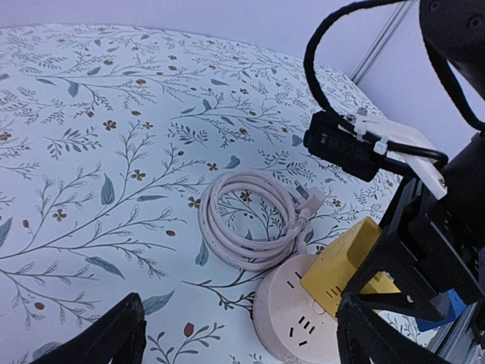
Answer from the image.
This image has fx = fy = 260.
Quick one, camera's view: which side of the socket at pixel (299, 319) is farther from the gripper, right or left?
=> Right.
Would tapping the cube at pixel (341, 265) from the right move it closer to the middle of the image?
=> Yes.
